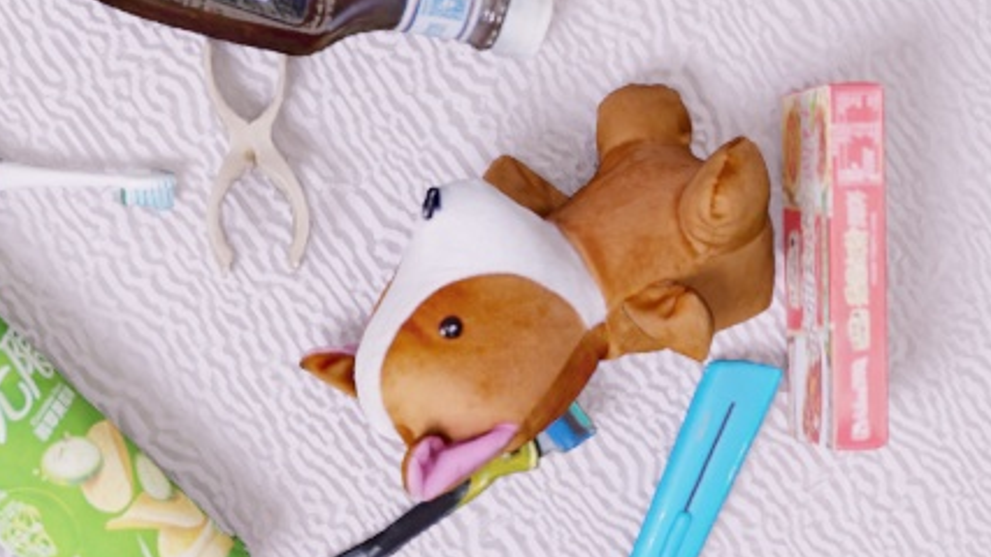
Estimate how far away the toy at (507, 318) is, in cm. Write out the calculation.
Edge pixels: (326, 384), (759, 147)
Real size ~ 20.2 cm
Size in the image = sqrt((759 - 326)**2 + (384 - 147)**2) = 494 px
Focal length ~ 2130 px
Distance = focal length * real size / size in the image = 2130 * 20.2 / 494 = 87.1 cm
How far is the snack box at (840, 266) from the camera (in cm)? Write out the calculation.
Edge pixels: (835, 83), (833, 449)
Real size ~ 15.7 cm
Size in the image = sqrt((835 - 833)**2 + (449 - 83)**2) = 366 px
Distance = focal length * real size / size in the image = 2130 * 15.7 / 366 = 91.4 cm
